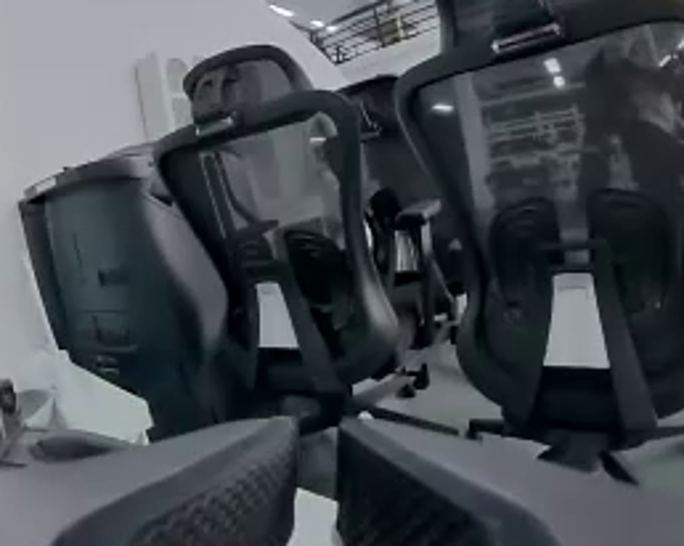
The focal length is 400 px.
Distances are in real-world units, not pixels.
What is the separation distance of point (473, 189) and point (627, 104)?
11.19 inches

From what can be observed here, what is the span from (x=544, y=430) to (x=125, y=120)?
251.2 centimetres

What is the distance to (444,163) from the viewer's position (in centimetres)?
67.7

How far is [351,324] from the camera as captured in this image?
2.951ft

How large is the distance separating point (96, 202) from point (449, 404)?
130.9 cm

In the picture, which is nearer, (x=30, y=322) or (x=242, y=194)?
(x=242, y=194)

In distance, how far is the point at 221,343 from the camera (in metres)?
1.11

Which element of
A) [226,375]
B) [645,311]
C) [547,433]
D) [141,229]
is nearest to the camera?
[645,311]

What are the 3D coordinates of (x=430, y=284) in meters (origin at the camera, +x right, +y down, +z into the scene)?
(0.237, 0.033, 1.057)

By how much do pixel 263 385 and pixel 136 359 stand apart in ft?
1.35

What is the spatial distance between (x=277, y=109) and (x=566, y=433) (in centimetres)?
79.0

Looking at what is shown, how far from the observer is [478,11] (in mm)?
494

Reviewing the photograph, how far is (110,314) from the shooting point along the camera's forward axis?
3.435ft

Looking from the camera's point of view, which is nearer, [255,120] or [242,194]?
[255,120]

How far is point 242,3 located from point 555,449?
384.4cm

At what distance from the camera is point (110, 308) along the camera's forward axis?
104.2cm

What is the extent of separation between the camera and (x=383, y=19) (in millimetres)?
5250

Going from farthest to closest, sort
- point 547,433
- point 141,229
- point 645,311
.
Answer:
1. point 141,229
2. point 547,433
3. point 645,311

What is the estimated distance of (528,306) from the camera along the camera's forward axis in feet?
2.28

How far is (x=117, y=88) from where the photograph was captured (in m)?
2.06

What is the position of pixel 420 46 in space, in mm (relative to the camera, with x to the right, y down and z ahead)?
(1089, -3016, 4808)

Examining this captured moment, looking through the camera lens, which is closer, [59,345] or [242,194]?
[242,194]

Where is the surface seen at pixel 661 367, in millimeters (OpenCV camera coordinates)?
(509, 160, 548)
